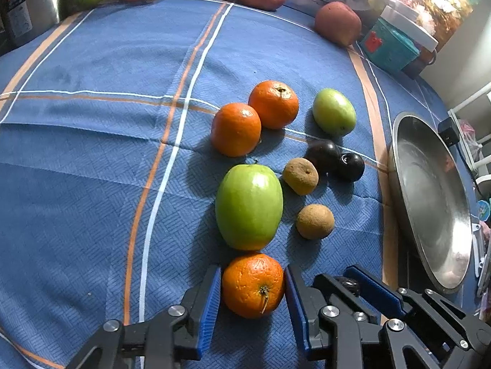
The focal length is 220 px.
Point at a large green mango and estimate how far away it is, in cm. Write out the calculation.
Location: (249, 195)
Edges: (249, 164), (249, 250)
Apparent size = 250 - 164 = 86 px
Actual size ~ 4.7 cm
Distance = focal length * actual size / apparent size = 220 * 4.7 / 86 = 12.0 cm
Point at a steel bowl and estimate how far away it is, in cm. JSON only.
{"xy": [427, 190], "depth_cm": 23.1}
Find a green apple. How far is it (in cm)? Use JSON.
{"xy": [333, 112], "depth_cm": 15.9}
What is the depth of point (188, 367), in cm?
10.8
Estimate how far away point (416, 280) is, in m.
0.181
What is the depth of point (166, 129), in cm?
14.2
